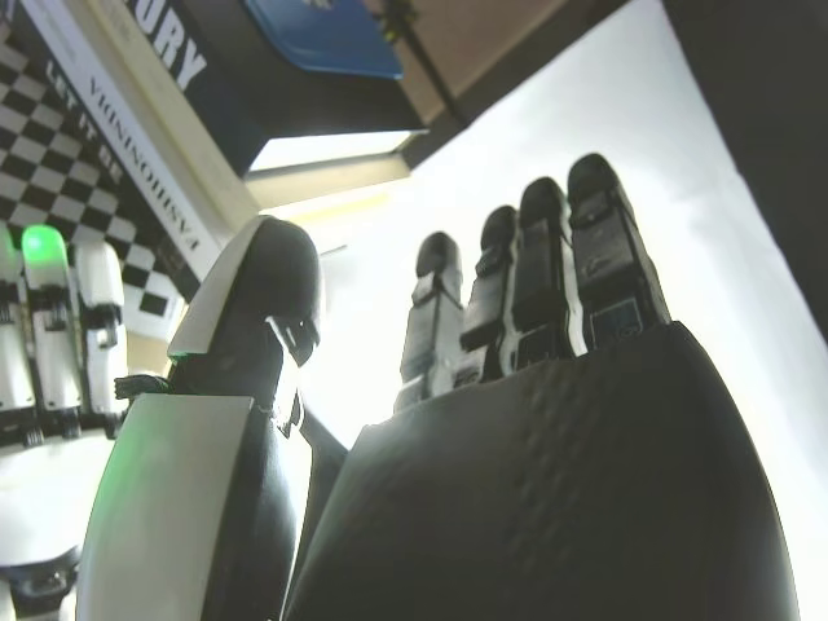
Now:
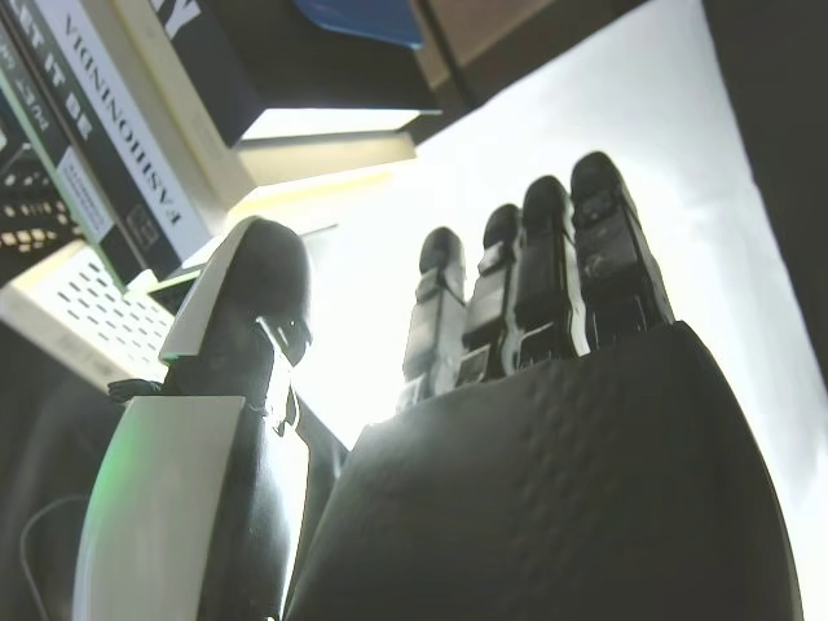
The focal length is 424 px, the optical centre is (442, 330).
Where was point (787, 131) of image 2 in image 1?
[764, 121]
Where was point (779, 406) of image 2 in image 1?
[791, 391]
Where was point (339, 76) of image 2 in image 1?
[331, 109]
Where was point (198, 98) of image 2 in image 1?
[208, 138]
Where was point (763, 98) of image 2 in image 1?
[738, 93]
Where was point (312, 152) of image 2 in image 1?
[312, 177]
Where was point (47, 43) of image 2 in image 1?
[79, 104]
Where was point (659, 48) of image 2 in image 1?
[632, 56]
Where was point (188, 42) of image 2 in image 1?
[198, 91]
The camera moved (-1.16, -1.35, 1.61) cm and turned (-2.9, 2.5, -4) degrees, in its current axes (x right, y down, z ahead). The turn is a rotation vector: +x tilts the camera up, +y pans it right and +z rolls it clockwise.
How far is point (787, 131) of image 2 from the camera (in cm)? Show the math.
Same point in image 1: (764, 121)
Lens distortion: small
Corrected for the turn = (764, 121) rotated by (2.9, -2.5, 4) degrees = (757, 123)
Disparity in x = 757 - 787 = -30 px
Pixels from centre = 757 - 442 = 315 px
Depth = (focal length * move right - pixels from centre * move ahead) / disparity = (424 * (-1.16) - 315 * 1.61) / (-30) = (-491.84 - 507.15) / (-30) = -998.99 / (-30) = 33.3 cm
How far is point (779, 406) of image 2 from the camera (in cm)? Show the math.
Same point in image 1: (791, 391)
Lens distortion: small
Corrected for the turn = (791, 391) rotated by (2.9, -2.5, 4) degrees = (755, 390)
Disparity in x = 755 - 779 = -24 px
Pixels from centre = 755 - 442 = 313 px
Depth = (focal length * move right - pixels from centre * move ahead) / disparity = (424 * (-1.16) - 313 * 1.61) / (-24) = (-491.84 - 503.93) / (-24) = -995.77 / (-24) = 41.5 cm
